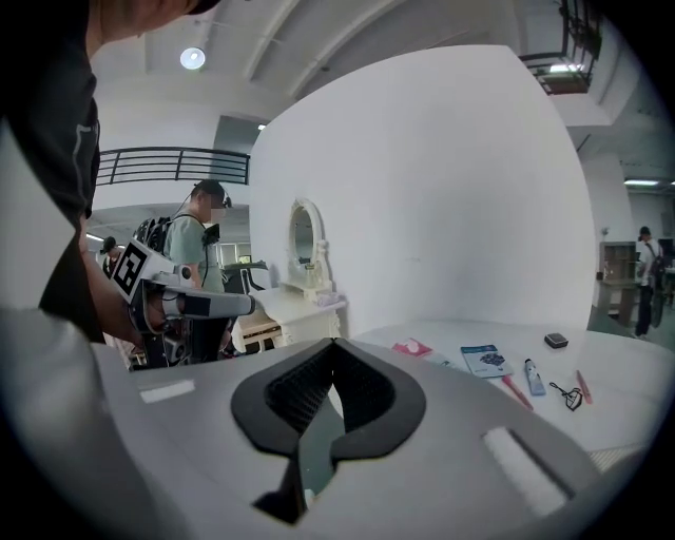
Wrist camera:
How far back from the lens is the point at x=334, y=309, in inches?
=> 40.2
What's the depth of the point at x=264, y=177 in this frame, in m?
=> 2.288
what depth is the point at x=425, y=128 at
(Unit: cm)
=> 57.3
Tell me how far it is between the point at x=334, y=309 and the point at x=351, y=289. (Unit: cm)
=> 17.5
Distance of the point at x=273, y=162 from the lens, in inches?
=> 77.3
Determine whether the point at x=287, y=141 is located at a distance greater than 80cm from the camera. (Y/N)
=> Y
